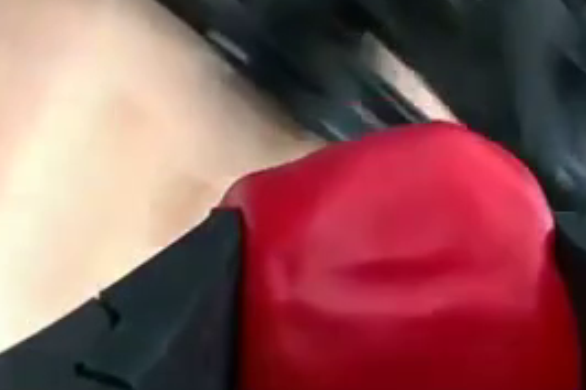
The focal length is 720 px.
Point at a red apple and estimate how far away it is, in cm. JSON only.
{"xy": [406, 313], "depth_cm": 8.8}
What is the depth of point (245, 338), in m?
0.093
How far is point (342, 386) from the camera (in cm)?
8.7
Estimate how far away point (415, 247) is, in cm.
9.2
